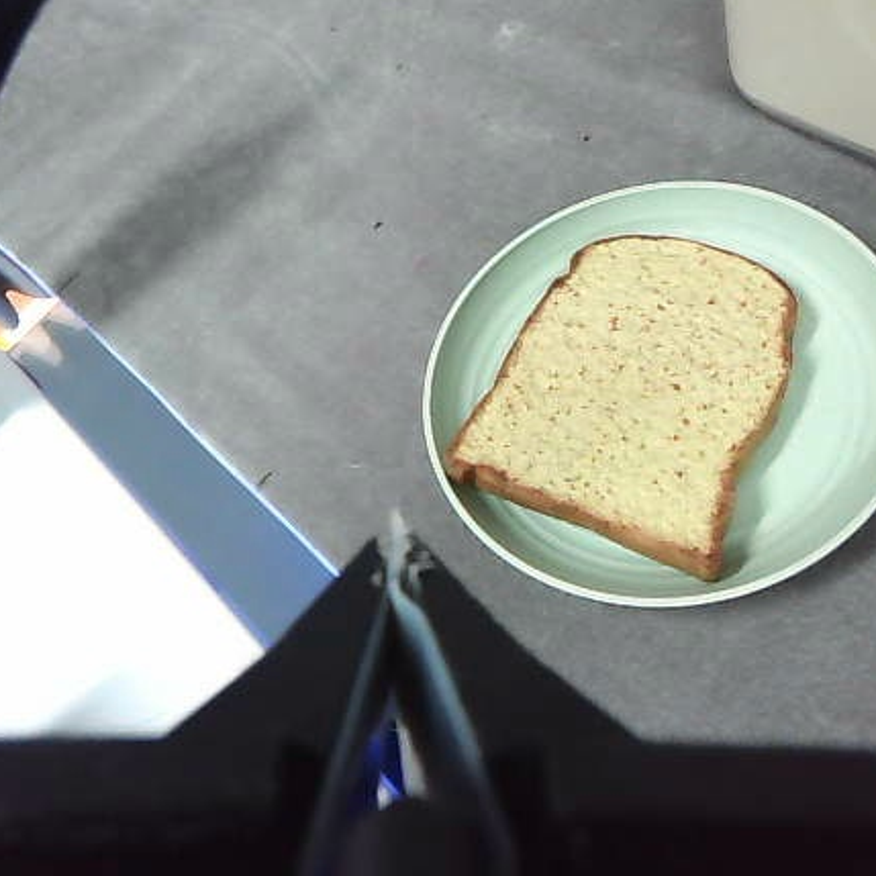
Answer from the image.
Judging by the image, how wide do you think the bread at 636,395 is? (Unit: centimetres) Reply in plain English.
=> 11.0 cm wide.
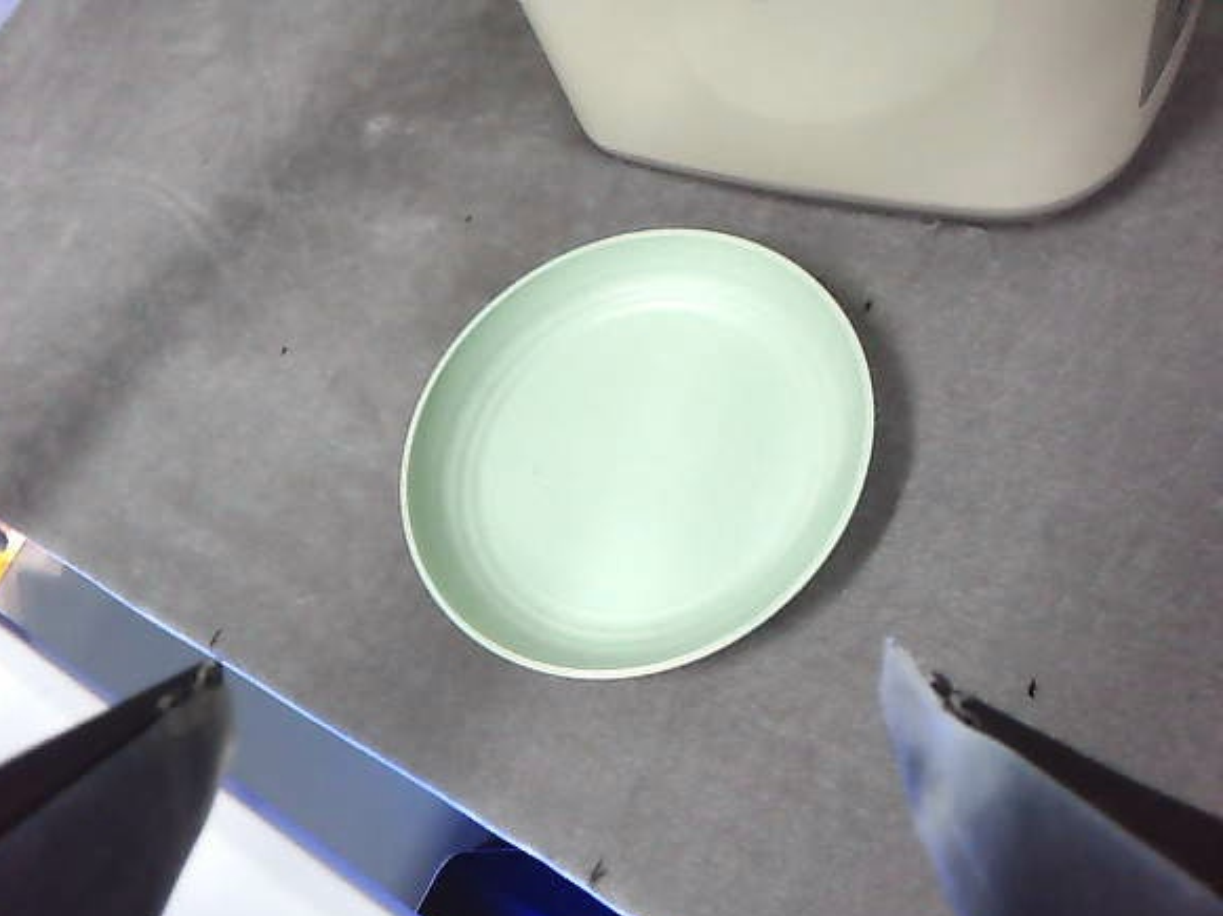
Judging by the image, how wide do you think the mint-green plate at 640,443 is? (Unit: centimetres) Reply in plain English.
=> 19.4 cm wide.
